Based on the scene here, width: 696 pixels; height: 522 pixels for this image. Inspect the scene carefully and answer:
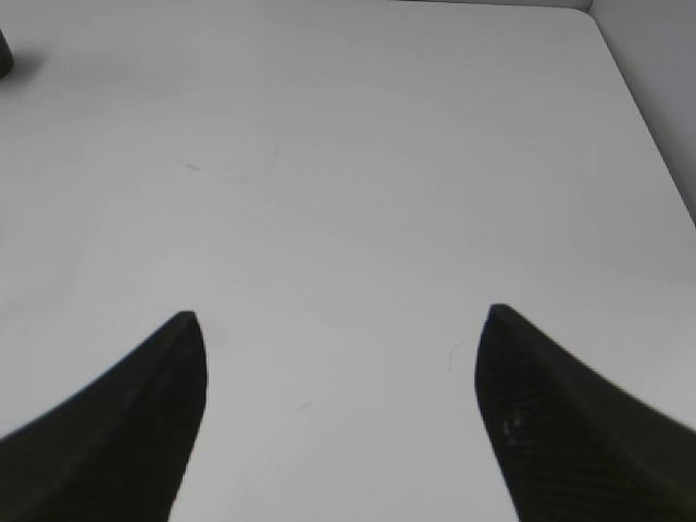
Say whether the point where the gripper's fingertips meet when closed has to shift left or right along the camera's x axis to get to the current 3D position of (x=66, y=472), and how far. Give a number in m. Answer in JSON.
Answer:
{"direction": "left", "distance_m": 0.032}

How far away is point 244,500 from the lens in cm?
28.8

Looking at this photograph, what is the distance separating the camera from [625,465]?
0.066 m

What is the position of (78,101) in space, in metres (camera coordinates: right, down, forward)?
(-0.246, -0.126, 0.487)

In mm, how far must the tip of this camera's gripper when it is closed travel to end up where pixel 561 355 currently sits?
46

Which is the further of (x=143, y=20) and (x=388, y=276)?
(x=143, y=20)

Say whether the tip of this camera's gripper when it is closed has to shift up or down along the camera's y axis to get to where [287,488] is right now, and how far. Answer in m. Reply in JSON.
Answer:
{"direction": "down", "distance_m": 0.109}

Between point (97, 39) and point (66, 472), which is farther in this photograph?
point (97, 39)

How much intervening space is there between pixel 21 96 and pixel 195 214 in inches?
8.92

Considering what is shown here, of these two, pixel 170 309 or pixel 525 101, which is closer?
pixel 170 309

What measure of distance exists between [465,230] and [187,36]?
362mm

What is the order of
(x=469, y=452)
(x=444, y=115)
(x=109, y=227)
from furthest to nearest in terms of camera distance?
(x=444, y=115), (x=109, y=227), (x=469, y=452)

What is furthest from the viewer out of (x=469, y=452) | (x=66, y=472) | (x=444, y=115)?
(x=444, y=115)

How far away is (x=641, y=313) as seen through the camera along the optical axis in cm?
36.8

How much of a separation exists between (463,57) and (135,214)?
0.359 m

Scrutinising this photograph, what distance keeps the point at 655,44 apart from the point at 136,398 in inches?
22.81

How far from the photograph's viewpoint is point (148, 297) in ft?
1.190

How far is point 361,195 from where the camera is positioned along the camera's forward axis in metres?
0.429

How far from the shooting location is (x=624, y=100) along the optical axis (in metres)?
0.517

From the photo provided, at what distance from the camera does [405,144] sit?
0.468 metres

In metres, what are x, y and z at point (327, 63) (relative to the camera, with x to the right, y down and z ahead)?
(-0.023, -0.179, 0.540)

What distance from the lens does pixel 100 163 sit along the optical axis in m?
0.440

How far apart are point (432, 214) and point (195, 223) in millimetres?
182

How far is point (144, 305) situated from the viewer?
35.9 centimetres

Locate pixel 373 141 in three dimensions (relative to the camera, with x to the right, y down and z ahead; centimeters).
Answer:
(2.0, -8.7, 46.9)

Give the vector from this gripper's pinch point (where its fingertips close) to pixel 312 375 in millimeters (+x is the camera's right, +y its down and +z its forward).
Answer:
(-22, 58, 211)

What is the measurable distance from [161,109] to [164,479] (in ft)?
1.455
